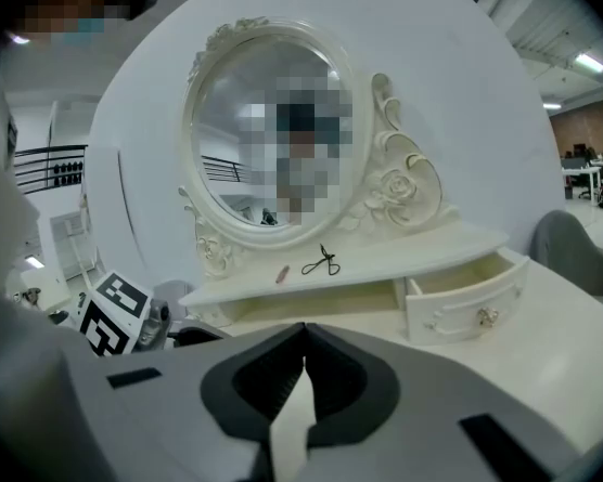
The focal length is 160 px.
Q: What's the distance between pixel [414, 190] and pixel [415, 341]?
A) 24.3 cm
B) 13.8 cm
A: A
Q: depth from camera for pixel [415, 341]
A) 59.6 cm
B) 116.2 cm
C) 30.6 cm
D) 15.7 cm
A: D
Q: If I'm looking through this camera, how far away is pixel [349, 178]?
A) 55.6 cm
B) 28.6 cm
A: B
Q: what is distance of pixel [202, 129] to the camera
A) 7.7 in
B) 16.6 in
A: B
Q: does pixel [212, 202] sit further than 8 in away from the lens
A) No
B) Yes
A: B
